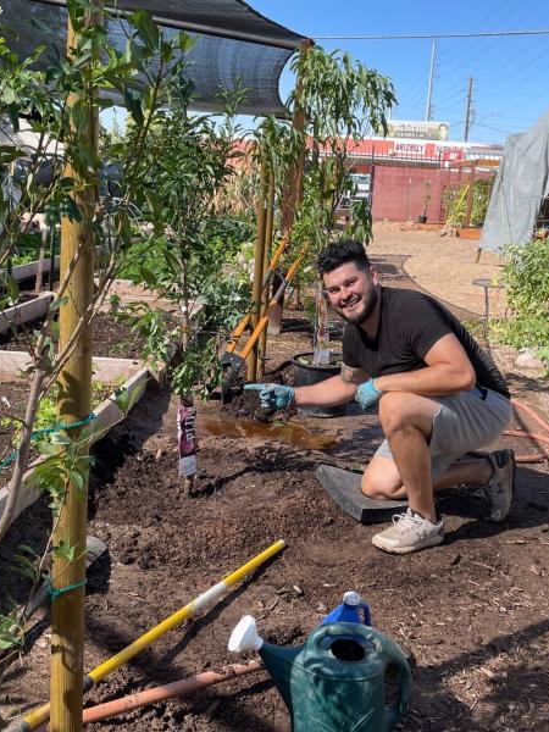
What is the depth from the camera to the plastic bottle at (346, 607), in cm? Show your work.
Edges: (322, 621), (372, 621)
Real size across the view: about 14.6 cm
Size in the image = 372 - 322 = 50 px
Focal length: about 760 px
Distance = focal length * real size / size in the image = 760 * 14.6 / 50 = 221.9 cm
